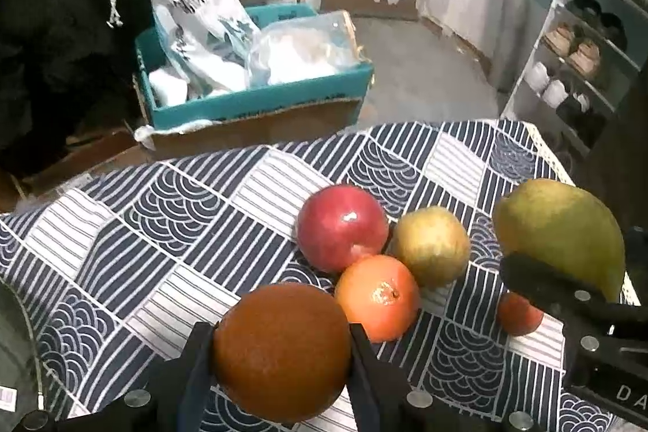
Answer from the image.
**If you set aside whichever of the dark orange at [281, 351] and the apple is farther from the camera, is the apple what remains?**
no

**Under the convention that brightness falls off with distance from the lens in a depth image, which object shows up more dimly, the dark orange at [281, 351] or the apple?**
the apple

